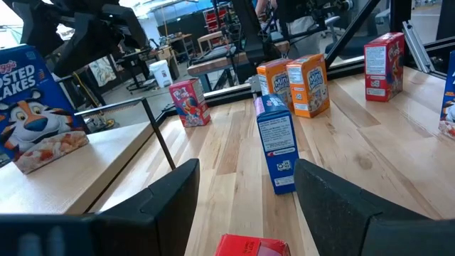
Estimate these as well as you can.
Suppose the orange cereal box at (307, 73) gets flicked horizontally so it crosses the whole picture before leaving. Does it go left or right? left
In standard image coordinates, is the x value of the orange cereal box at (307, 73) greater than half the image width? yes
